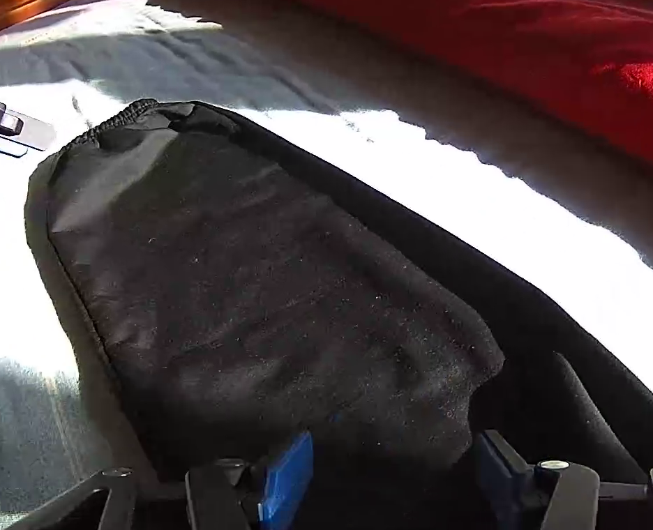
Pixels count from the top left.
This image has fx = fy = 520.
How much more distant from the viewpoint is the surface at (234, 61) than the surface at (264, 432)? 335 mm.
So how far away from us is the surface at (493, 190) in this picture? 367 mm.
Quick one: the surface at (164, 23) nearer the lens than the surface at (110, 406)? Write 1 for yes and 0 for no. 0
Which would the camera see as farther away: the surface at (250, 263) or the surface at (374, 491)? The surface at (250, 263).
Work out how far the surface at (264, 432) is from the surface at (493, 190). 244 mm.
I'm wondering how far the surface at (164, 23) is from the surface at (374, 491). 740 mm.
